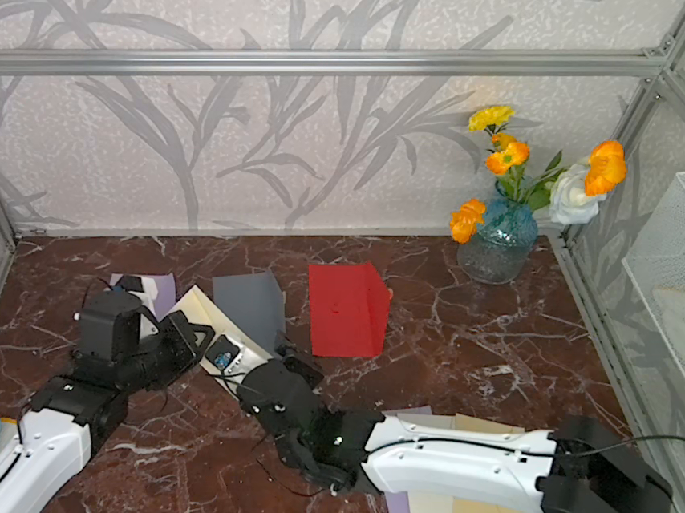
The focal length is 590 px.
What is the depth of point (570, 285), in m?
1.166
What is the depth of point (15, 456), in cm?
51.9
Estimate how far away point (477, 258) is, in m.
1.122
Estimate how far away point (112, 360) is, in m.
0.626
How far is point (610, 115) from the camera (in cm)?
106.4
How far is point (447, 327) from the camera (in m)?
1.084
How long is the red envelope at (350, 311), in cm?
21.2
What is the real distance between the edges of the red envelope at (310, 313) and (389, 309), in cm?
14.7
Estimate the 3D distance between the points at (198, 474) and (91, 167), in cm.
62.0
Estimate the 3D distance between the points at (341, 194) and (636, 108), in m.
0.534
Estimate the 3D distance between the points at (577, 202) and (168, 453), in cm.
71.3
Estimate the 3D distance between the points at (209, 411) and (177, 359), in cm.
27.2
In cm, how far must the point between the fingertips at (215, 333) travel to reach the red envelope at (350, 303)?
37.9
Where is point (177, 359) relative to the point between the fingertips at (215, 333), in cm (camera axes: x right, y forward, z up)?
-3.9, -9.2, -2.5
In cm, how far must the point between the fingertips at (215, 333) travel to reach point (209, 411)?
21.0
